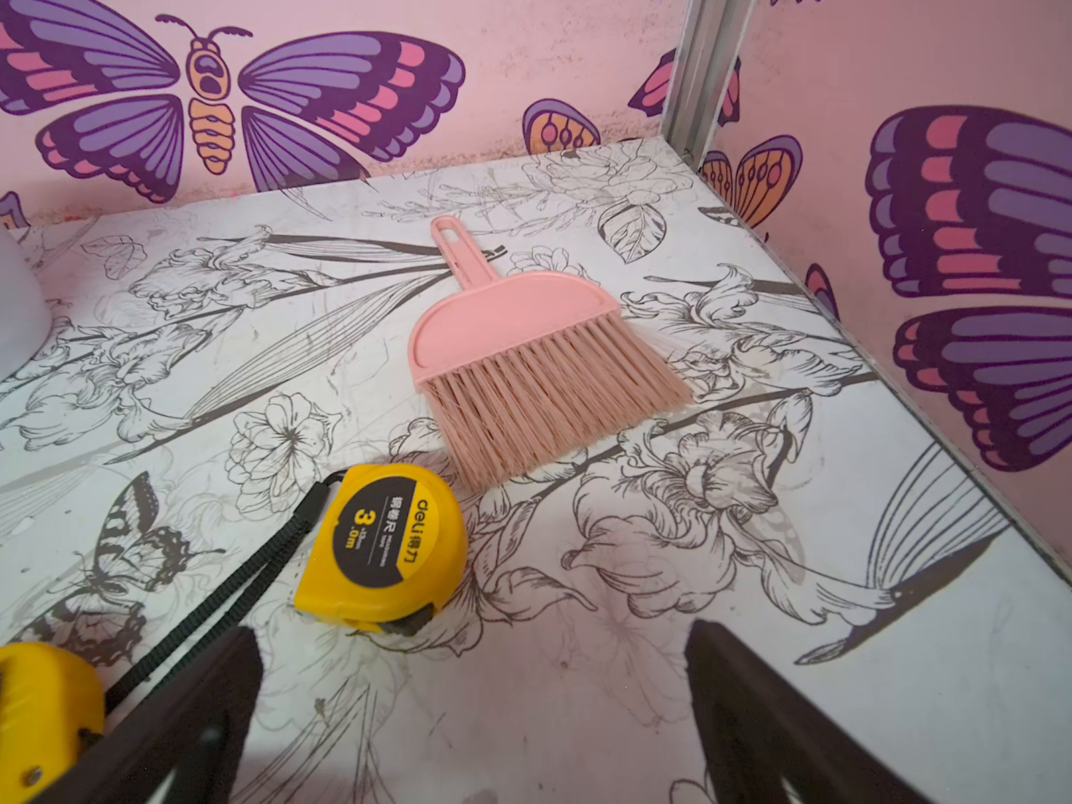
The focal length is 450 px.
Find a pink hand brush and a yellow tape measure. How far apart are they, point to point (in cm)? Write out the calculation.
Pink hand brush: at (535, 375), depth ≈ 22.5 cm
Yellow tape measure: at (388, 557), depth ≈ 15.6 cm
Difference across the image ≈ 8.6 cm
Depth difference = 22.5 - 15.6 = 6.9 cm
Distance = sqrt(difference across the image^2 + depth difference^2) = sqrt(8.6^2 + 6.9^2) = 11.0 cm
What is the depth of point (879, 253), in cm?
25.5
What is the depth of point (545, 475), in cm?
20.0
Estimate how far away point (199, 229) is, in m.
0.343
